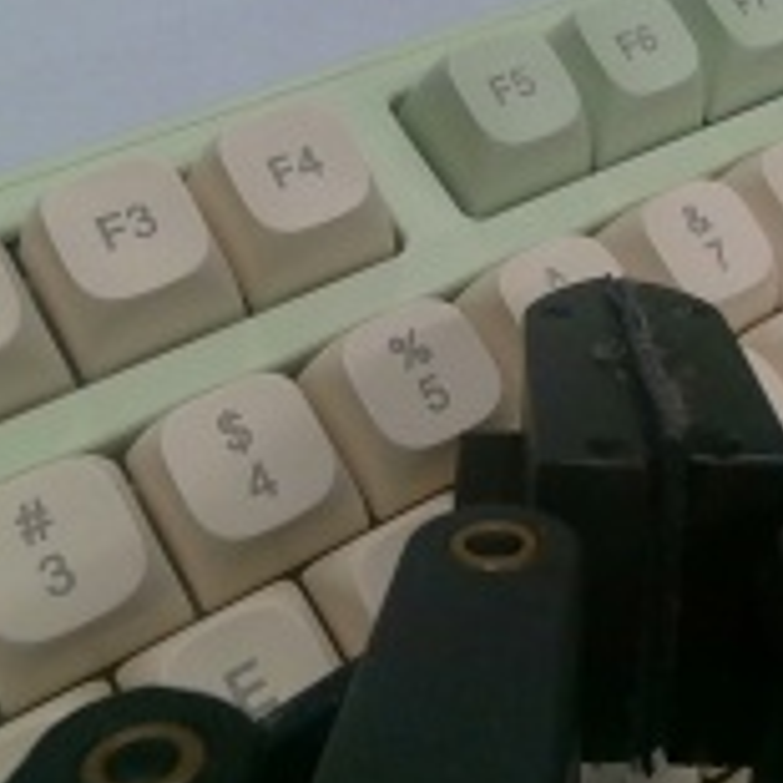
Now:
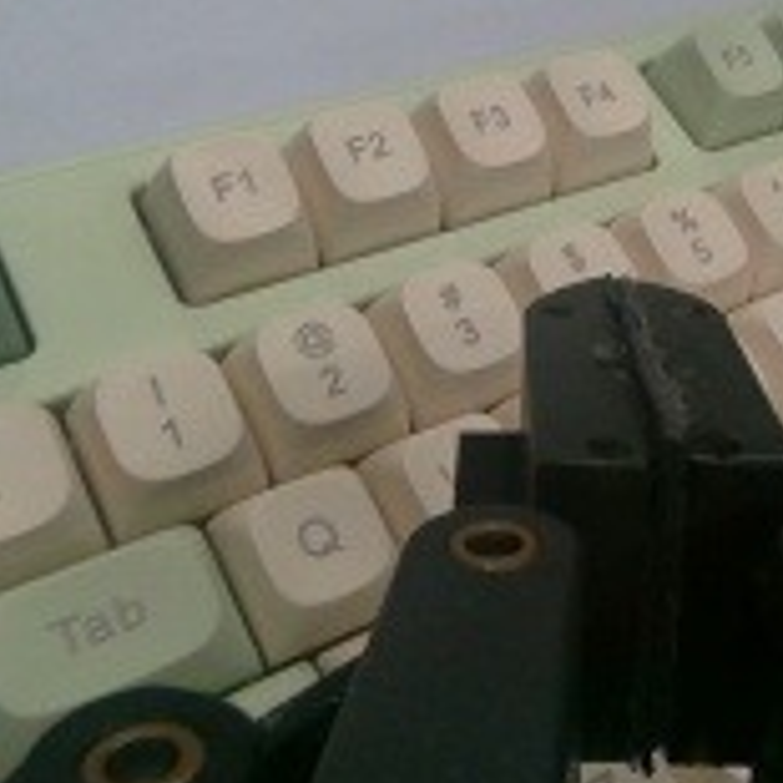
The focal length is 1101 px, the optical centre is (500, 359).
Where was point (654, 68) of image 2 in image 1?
[410, 98]
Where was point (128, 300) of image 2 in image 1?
out of view
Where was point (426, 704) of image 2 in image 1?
on the gripper
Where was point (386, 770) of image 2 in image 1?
on the gripper
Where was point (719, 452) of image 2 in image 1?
on the gripper
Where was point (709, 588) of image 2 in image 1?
on the gripper
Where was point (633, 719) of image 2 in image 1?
on the gripper
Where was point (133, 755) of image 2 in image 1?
on the gripper
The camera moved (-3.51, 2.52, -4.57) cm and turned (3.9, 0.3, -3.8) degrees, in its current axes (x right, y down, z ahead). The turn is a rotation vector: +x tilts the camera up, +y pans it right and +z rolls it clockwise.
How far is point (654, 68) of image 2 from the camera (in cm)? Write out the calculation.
In image 1: (410, 98)
Lens distortion: small
With the camera's turn undone = (410, 98) rotated by (-3.9, -0.3, 3.8) degrees = (420, 170)
Disparity in x = 420 - 654 = -234 px
Pixels from centre = 420 - 500 = -80 px
Depth = (focal length · move right - pixels from centre · move ahead) / disparity = (1101 · (-3.51) - (-80) · (-4.57)) / (-234) = (-3864.51 - 365.6) / (-234) = -4230.11 / (-234) = 18.1 cm
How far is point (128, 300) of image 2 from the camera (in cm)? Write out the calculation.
In image 1: out of view, so can't triangulate
Estimated depth ≈ 13.5 cm
